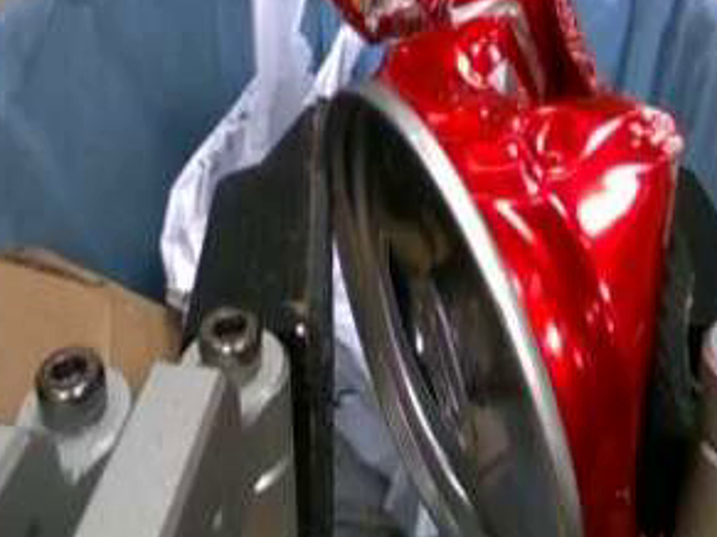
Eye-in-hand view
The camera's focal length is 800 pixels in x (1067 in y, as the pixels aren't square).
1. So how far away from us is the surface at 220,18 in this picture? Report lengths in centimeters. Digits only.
29.0
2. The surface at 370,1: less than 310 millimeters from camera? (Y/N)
Y
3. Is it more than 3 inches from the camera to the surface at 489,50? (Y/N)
Y
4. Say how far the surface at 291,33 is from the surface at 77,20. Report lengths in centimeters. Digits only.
7.3
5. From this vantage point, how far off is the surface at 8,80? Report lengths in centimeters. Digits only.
25.0
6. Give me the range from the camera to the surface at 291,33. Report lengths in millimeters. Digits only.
278
